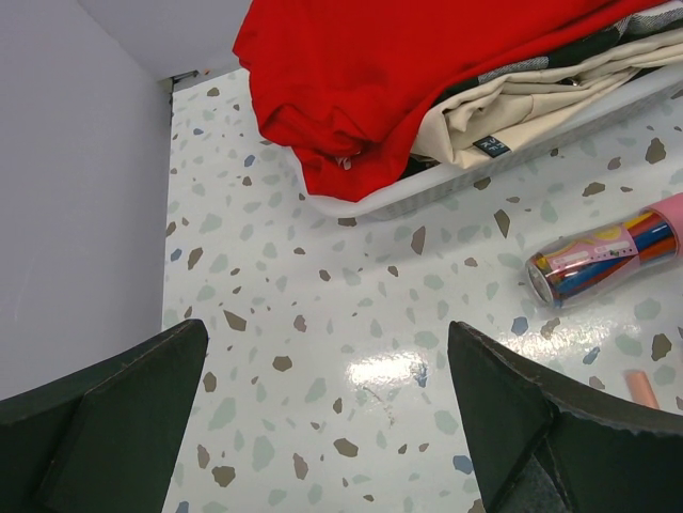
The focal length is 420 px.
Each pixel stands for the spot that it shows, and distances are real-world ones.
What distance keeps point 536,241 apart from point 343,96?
0.198 metres

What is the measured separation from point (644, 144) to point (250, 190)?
37.4cm

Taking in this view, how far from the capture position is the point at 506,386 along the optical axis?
95 millimetres

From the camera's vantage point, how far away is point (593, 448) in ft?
0.205

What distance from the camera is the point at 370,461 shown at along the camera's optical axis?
0.330 m

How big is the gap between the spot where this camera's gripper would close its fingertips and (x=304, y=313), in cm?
24.4

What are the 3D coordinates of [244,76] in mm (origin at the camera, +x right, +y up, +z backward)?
(-129, 229, -517)

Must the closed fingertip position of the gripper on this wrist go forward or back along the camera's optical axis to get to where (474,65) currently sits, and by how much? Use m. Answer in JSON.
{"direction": "forward", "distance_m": 0.097}

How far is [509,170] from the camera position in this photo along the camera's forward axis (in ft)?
1.235

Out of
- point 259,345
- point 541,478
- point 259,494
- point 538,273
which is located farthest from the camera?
point 259,345

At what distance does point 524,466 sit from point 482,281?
27.7cm

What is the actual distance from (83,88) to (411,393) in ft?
1.513

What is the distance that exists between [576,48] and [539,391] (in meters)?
0.229

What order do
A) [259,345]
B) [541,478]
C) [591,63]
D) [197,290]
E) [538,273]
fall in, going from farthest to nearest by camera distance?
[197,290] > [259,345] > [538,273] > [591,63] > [541,478]

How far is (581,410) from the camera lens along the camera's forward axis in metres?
0.070

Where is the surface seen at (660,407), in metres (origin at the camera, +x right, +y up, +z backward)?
(0.218, -0.103, -0.287)

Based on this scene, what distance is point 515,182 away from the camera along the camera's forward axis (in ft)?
1.218

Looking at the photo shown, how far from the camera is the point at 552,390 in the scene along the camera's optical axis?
0.084 m

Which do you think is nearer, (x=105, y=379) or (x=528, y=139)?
(x=105, y=379)

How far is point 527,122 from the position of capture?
0.263 meters

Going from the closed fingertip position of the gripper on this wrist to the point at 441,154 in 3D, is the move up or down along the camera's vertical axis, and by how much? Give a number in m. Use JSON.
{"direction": "up", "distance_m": 0.090}

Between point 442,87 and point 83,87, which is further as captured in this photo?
point 83,87

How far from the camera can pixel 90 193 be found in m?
0.423

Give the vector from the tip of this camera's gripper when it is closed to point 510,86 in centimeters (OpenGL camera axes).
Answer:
(10.4, 12.7, -9.7)

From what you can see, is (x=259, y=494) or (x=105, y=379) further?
(x=259, y=494)

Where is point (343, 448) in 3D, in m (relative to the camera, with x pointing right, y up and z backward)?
(-0.004, -0.154, -0.339)

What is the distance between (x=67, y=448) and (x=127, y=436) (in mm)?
21
